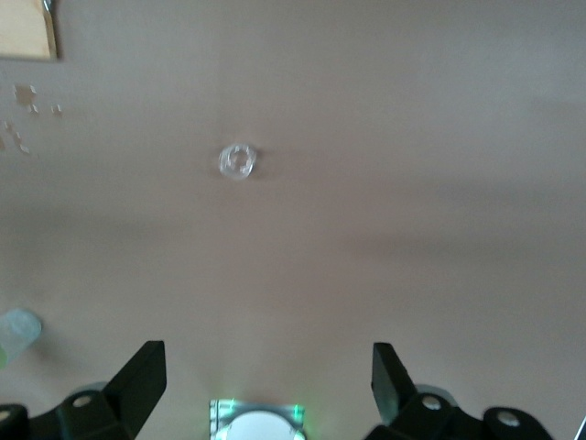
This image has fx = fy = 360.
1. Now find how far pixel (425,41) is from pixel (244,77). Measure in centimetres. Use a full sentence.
Between pixel (244,77) and pixel (425,41), the distance is 26.6 cm.
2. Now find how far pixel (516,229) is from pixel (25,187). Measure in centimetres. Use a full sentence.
Between pixel (25,187) and pixel (516,229), the distance is 83.2 cm.
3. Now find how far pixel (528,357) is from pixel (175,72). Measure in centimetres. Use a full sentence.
Between pixel (175,72) and pixel (528,357), the distance is 80.8 cm.
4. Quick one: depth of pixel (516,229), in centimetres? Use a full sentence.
The range from the camera to pixel (516,229) is 59.3 cm.
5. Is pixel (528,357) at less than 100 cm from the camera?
yes
